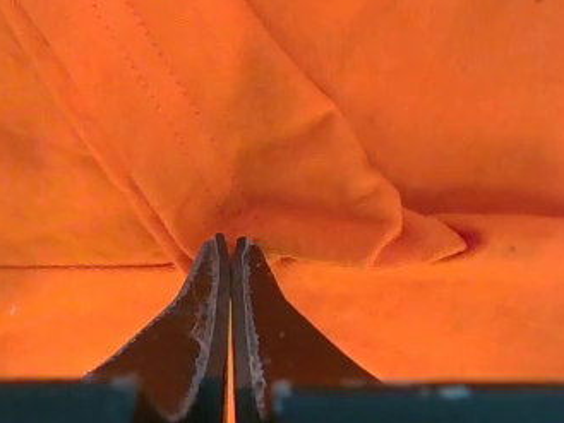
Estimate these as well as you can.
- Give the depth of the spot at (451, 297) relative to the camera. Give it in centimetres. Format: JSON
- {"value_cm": 17.7}
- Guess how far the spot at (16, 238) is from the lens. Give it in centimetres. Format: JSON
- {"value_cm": 15.5}
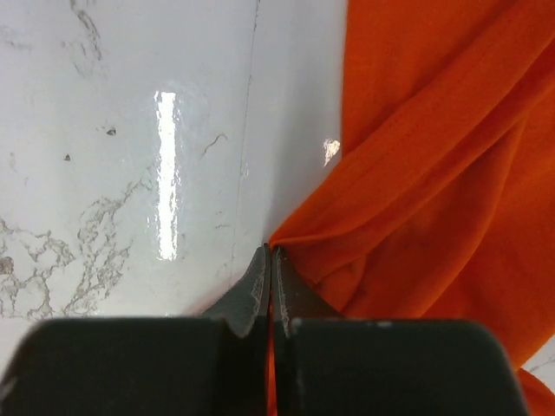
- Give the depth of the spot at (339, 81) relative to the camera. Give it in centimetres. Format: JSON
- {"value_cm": 12.7}
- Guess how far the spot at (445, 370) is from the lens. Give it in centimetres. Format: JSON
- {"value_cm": 3.0}
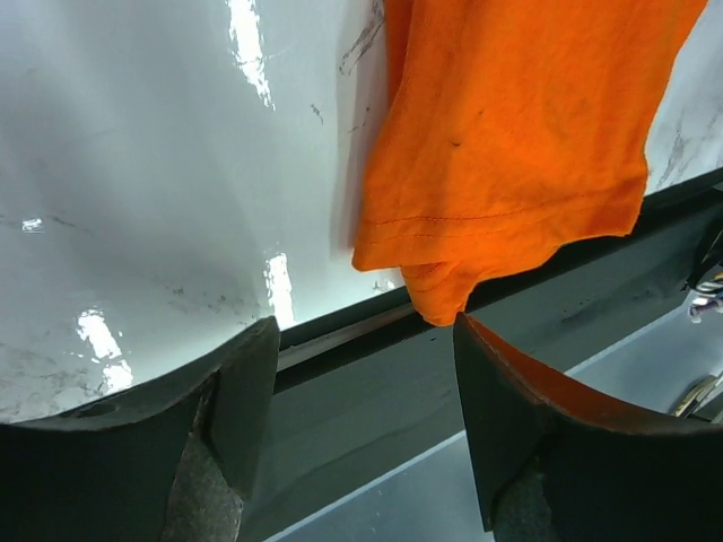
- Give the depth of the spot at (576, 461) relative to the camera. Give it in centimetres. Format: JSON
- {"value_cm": 6.2}
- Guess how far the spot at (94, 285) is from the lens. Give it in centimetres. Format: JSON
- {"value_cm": 12.0}
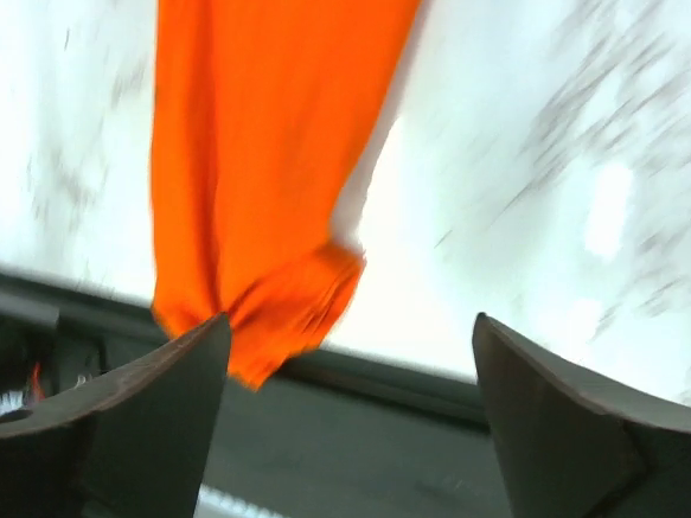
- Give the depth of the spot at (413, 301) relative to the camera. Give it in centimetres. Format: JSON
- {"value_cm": 26.8}
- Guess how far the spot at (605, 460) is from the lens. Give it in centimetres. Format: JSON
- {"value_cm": 7.1}
